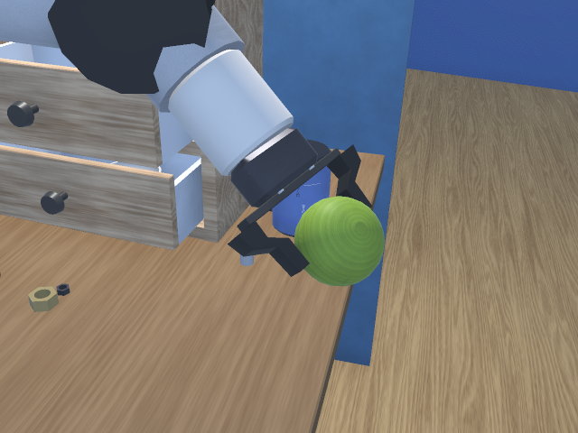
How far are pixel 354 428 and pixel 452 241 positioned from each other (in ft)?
3.046

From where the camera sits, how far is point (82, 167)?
684 millimetres

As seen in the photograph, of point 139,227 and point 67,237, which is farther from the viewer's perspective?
point 67,237

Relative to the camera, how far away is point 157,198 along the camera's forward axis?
67.1cm

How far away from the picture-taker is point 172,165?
0.845 m

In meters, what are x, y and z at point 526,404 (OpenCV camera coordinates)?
(0.560, 0.445, 1.408)

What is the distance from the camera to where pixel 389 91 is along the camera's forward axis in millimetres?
1170

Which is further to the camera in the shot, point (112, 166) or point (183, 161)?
point (183, 161)

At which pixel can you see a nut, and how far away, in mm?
(43, 299), 620 mm

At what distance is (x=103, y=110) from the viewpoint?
0.612 metres

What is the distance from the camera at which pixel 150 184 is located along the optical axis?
2.181ft

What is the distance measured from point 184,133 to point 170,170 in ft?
0.601

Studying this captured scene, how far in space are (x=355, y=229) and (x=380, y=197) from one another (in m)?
0.889

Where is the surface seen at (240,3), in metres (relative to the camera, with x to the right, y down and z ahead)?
(-0.056, -0.248, 0.691)

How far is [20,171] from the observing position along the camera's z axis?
71.7cm

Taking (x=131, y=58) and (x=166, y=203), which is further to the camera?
(x=166, y=203)

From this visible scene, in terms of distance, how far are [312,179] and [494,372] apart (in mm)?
1014

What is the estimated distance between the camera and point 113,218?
0.705 metres
